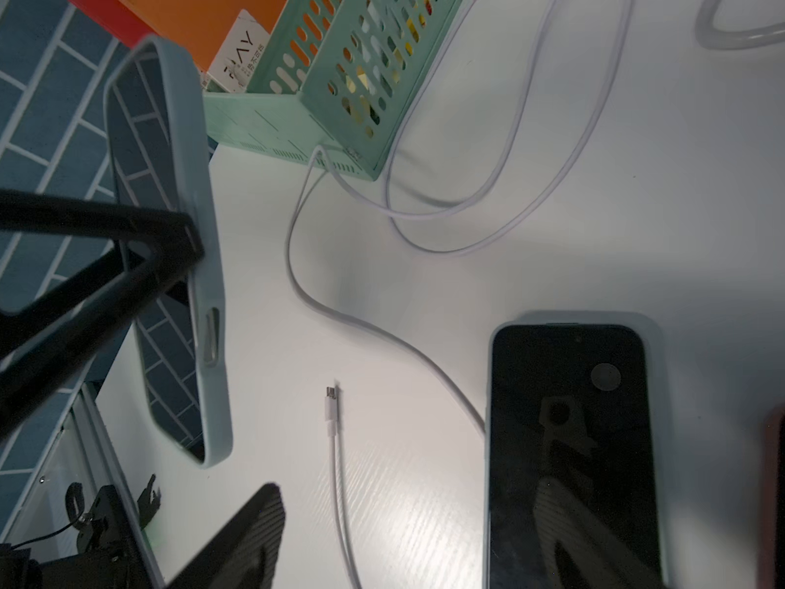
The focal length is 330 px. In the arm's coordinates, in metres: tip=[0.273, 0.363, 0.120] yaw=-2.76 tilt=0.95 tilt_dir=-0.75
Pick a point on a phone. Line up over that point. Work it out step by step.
Phone: pixel (571, 508)
Where the gripper would land: (495, 468)
Gap right in the picture ~ 0.044 m
Gap up in the picture ~ 0.000 m
Picture right, in the arm's axes = (cos(yaw), sin(yaw)) = (cos(-2.76), sin(-2.76)) = (-0.928, -0.372)
Picture up, in the arm's axes = (-sin(yaw), cos(yaw)) = (0.372, -0.928)
Move = gap right * picture right + gap up * picture up = 0.044 * (-0.928, -0.372) + 0.000 * (0.372, -0.928) = (-0.041, -0.016) m
New position = tip + move = (0.273, 0.363) + (-0.041, -0.016) = (0.232, 0.347) m
Distance to move = sqrt((-0.041)**2 + (-0.016)**2) = 0.044 m
Lined up before moving (within 0.02 m)? 0.044 >= 0.02, so no
